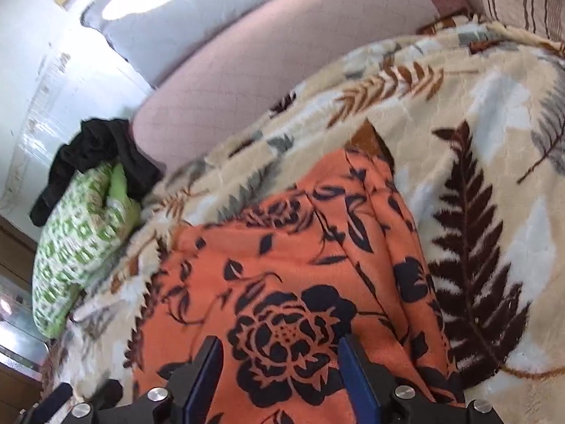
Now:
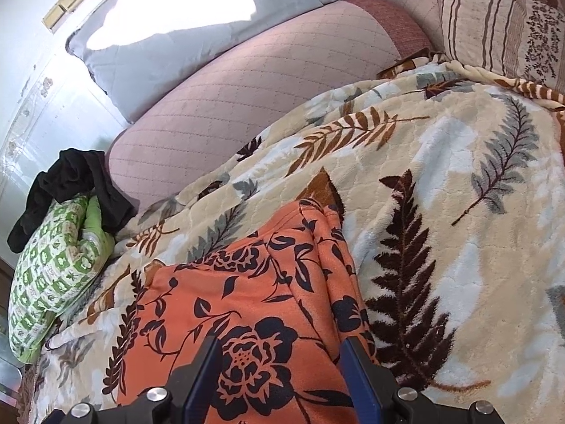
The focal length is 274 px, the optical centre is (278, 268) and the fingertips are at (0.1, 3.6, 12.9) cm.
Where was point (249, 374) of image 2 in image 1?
[298, 354]
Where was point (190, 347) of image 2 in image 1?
[217, 315]
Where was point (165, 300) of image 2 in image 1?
[191, 263]
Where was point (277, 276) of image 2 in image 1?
[324, 233]
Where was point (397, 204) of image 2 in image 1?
[456, 157]
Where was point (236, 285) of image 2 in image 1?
[273, 244]
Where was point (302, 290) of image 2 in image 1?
[358, 250]
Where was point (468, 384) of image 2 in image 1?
[543, 370]
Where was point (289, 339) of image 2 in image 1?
[346, 316]
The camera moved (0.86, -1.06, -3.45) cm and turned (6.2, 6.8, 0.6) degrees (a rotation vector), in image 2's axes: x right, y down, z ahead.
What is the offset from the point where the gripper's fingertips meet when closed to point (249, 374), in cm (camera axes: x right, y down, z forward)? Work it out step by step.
Same point in image 1: (298, 354)
Lens distortion: too large to triangulate
Estimated depth ≈ 15.5 cm
Right of the camera ≈ -1.7 cm
Down from the camera ≈ 6.4 cm
Offset = (right, down, depth) - fingertips = (-1.7, 6.4, 15.5) - (0.1, 3.6, 12.9) = (-1.8, 2.8, 2.6) cm
Between the fingers? no
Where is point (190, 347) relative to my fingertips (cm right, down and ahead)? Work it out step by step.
Same point in image 1: (217, 315)
Lens distortion: too large to triangulate
Estimated depth ≈ 19.6 cm
Right of the camera ≈ -6.7 cm
Down from the camera ≈ 6.1 cm
Offset = (right, down, depth) - fingertips = (-6.7, 6.1, 19.6) - (0.1, 3.6, 12.9) = (-6.8, 2.5, 6.7) cm
Between the fingers? no
